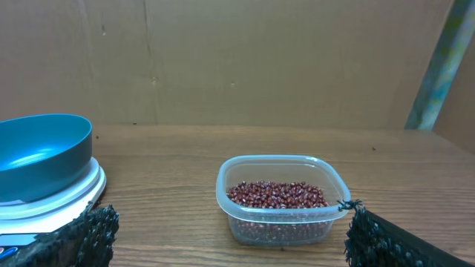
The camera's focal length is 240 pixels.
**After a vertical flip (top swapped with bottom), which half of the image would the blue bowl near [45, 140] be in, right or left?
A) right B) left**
B

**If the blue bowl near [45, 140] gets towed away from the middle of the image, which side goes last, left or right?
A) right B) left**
A

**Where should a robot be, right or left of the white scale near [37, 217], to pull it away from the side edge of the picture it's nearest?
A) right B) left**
A

